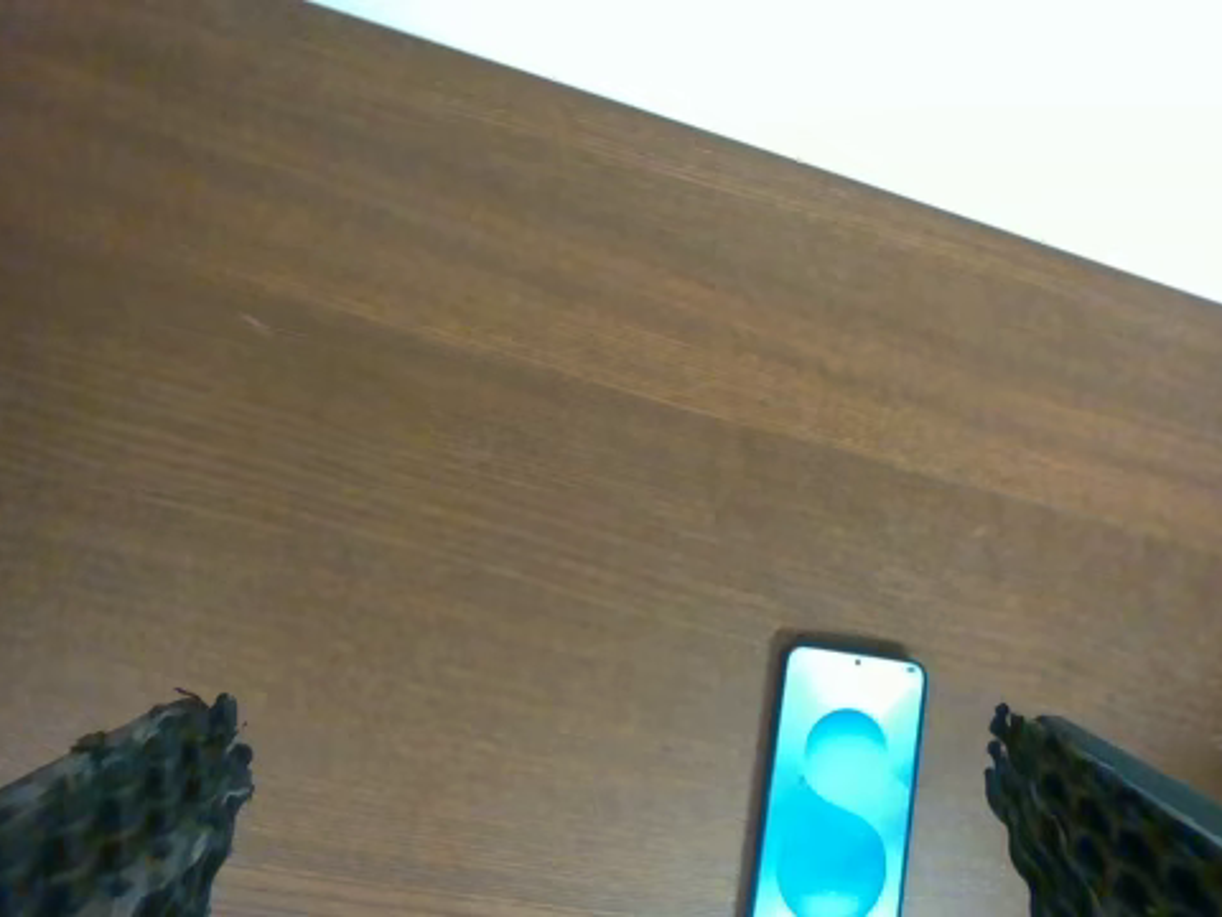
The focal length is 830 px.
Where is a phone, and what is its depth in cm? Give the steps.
Pixel: (846, 729)
Edge pixels: (764, 777), (913, 794)
Size in the image = √((913 − 764)² + (794 − 777)²) = 150 px
Actual size ≈ 7.7 cm
Depth = focal length × actual size / size in the image = 830 × 7.7 / 150 = 42.6 cm
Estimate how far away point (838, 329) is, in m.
0.444
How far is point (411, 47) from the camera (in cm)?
41.9
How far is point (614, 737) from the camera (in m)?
0.395
